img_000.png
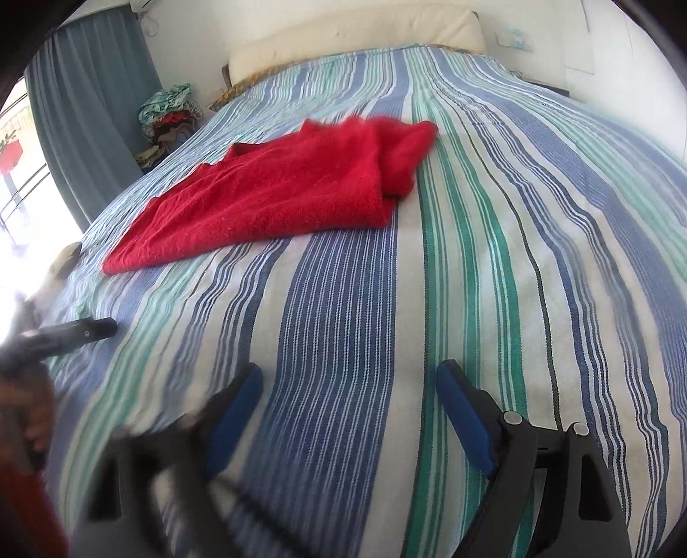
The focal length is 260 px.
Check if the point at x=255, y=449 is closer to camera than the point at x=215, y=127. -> Yes
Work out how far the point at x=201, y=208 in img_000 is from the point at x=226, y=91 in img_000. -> The straight-line distance between the point at x=201, y=208 in img_000 and the point at x=226, y=91 in img_000 is 204 cm.
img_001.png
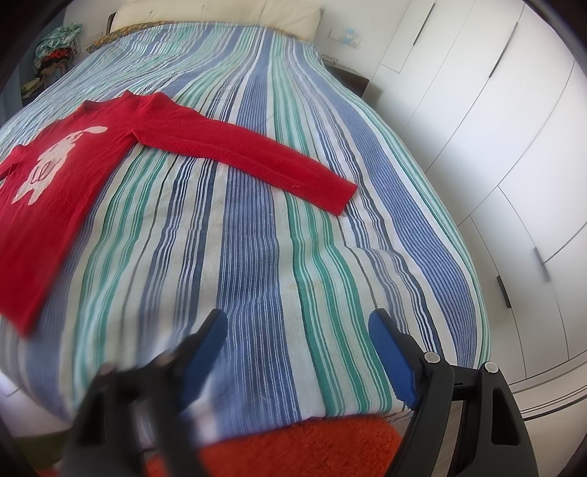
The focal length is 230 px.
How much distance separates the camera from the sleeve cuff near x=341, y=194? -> The sleeve cuff near x=341, y=194 is at a depth of 27 cm.
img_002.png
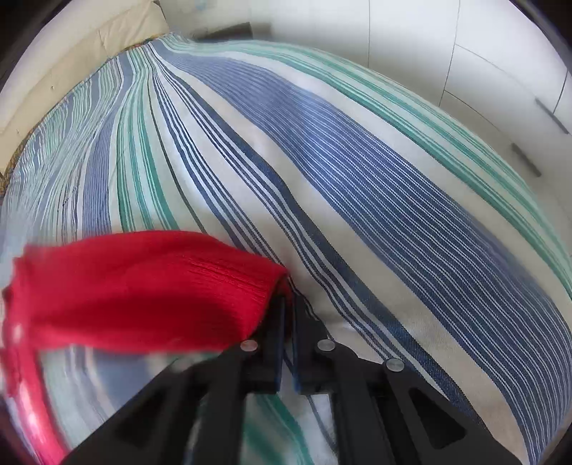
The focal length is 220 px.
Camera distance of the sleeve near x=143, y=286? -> From where the picture was taken, the sleeve near x=143, y=286 is about 10 cm away.
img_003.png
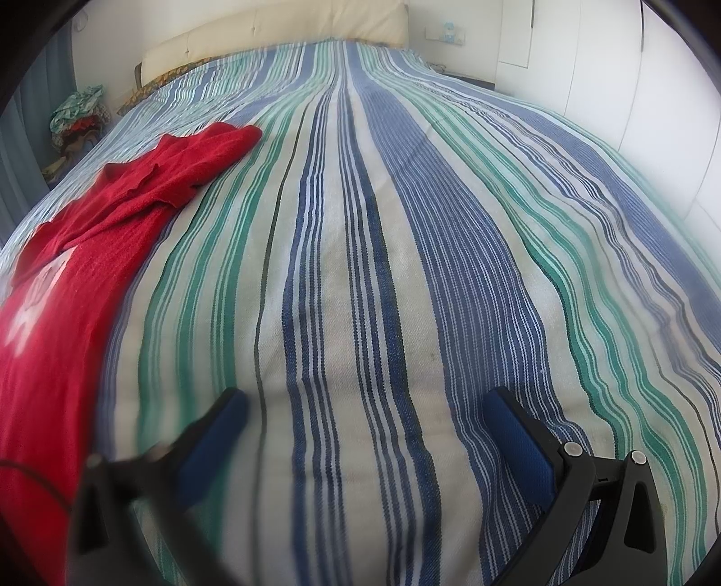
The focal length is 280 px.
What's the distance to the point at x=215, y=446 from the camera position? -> The point at x=215, y=446 lies at roughly 7 cm from the camera.
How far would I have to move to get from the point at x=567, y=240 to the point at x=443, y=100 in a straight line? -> The actual distance between the point at x=567, y=240 and the point at x=443, y=100 is close to 32 cm.
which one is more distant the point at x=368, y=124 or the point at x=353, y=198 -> Of the point at x=368, y=124 and the point at x=353, y=198, the one farther from the camera is the point at x=368, y=124.
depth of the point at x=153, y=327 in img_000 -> From where the picture was taken, the point at x=153, y=327 in img_000 is about 15 cm away.
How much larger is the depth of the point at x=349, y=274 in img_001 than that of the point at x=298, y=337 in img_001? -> Compared with the point at x=298, y=337 in img_001, the point at x=349, y=274 in img_001 is farther from the lens by 5 cm.
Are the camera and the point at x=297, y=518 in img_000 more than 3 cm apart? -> Yes
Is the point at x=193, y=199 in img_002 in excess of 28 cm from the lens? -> No
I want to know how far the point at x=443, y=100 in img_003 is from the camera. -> The estimated depth of the point at x=443, y=100 in img_003 from the camera is 31 cm.
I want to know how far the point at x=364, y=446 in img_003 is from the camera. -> In camera coordinates, the point at x=364, y=446 in img_003 has a depth of 8 cm.
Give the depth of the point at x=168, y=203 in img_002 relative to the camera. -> The point at x=168, y=203 in img_002 sits 13 cm from the camera.
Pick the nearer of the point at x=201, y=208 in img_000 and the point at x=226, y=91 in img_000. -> The nearer to the camera, of the point at x=201, y=208 in img_000 and the point at x=226, y=91 in img_000, is the point at x=201, y=208 in img_000.
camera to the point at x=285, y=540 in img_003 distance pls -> By my estimate, the point at x=285, y=540 in img_003 is 6 cm from the camera.
